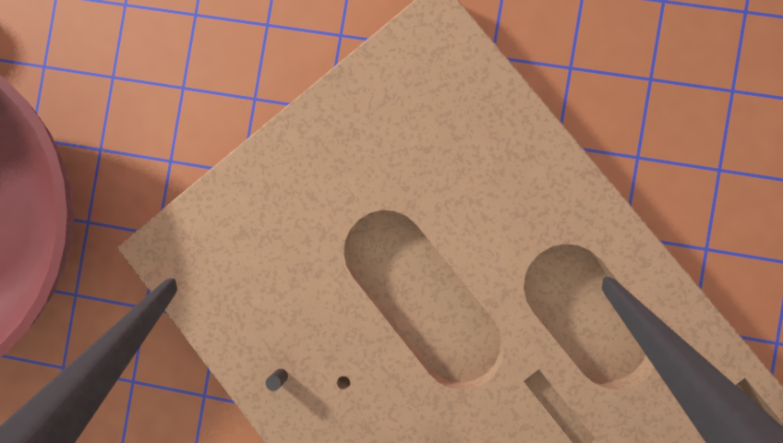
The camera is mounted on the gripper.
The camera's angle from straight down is 4°.
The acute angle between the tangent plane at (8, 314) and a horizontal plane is 44°.
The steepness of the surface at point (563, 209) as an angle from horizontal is 0°.
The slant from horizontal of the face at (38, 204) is 0°.
